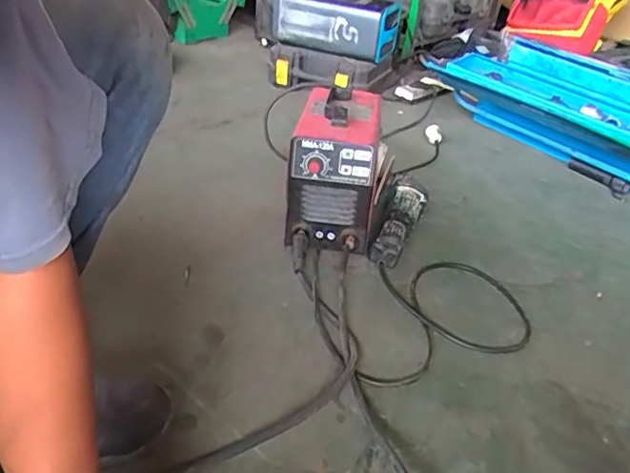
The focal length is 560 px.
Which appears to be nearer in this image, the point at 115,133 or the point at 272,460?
the point at 115,133

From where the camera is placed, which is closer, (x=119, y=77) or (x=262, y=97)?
(x=119, y=77)

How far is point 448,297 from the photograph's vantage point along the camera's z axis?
2.821ft

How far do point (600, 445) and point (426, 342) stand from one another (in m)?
0.238

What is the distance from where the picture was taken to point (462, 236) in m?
1.018

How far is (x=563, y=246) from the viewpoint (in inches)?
40.70

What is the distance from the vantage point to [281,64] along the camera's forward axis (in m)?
1.570

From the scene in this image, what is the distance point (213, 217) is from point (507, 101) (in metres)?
0.712

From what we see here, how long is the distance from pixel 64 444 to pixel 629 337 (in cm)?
77.9

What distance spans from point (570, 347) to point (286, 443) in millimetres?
447

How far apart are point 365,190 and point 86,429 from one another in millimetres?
572

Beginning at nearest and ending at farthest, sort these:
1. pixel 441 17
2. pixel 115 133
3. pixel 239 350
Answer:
pixel 115 133 → pixel 239 350 → pixel 441 17

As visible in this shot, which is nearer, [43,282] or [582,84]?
[43,282]

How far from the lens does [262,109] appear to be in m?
1.371

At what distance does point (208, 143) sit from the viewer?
1.311 metres

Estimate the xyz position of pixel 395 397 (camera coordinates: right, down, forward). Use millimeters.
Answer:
(100, 200, 695)

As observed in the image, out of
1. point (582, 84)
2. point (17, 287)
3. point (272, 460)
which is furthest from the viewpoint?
point (582, 84)

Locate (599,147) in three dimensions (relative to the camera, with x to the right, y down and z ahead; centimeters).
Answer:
(57.9, -18.2, 113.7)

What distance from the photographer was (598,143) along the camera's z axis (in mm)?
1124

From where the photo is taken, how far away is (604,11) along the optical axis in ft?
6.223

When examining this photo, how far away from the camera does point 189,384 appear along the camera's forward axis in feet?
2.220

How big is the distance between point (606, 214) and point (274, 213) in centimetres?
68.7

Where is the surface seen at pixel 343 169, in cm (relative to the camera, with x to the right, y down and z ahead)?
(4.4, -10.3, 85.3)
